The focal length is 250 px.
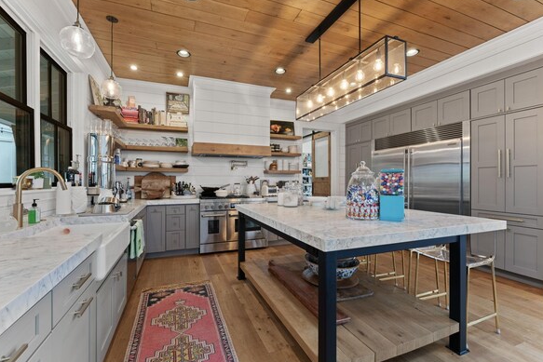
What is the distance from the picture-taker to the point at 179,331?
2.00 m

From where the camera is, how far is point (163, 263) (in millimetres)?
3631

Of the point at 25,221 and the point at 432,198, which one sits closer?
the point at 25,221

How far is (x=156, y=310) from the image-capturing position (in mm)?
2316

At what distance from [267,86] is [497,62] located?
3.19m

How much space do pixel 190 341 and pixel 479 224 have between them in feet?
6.94

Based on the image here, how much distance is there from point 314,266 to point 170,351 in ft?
4.03

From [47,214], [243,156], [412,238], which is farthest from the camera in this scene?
[243,156]

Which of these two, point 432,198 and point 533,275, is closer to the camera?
point 533,275

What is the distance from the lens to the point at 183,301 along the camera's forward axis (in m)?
2.48

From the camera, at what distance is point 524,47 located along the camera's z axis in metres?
2.77

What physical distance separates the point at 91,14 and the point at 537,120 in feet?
15.7

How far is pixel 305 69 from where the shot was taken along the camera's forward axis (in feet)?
12.7

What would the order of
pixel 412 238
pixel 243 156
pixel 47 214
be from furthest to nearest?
pixel 243 156
pixel 47 214
pixel 412 238

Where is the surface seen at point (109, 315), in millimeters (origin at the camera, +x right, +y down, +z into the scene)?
(-1106, 920, 1722)

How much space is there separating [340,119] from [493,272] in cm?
422

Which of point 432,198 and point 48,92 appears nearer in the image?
point 48,92

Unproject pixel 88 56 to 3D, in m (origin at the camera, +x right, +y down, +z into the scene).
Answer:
(-1.32, -0.90, 1.82)

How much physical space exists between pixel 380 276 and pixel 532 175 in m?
2.00

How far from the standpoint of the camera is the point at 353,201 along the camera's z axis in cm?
178

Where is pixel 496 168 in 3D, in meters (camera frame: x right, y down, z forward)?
(2.73, -0.15, 3.10)

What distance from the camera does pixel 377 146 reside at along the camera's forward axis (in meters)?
4.77

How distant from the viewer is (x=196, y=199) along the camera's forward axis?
13.5 feet
